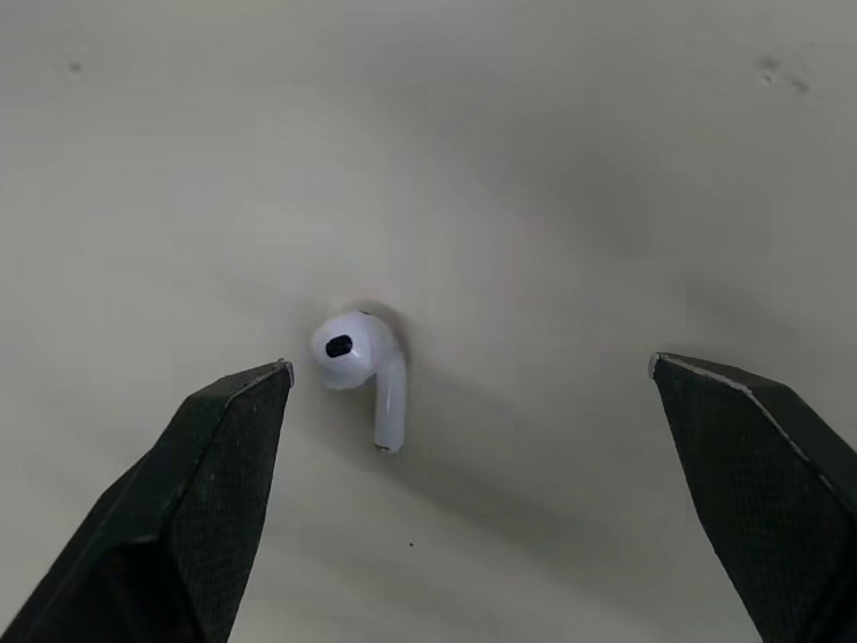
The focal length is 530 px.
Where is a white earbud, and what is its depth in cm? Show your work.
Position in the image: (355, 347)
Edge pixels: (337, 316), (402, 445)
Apparent size = √((402 - 337)² + (445 - 316)²) = 144 px
True size ≈ 3.2 cm
Depth = focal length · true size / apparent size = 530 · 3.2 / 144 = 11.8 cm
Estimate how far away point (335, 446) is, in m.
0.117
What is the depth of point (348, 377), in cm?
11.0
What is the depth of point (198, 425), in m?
0.070
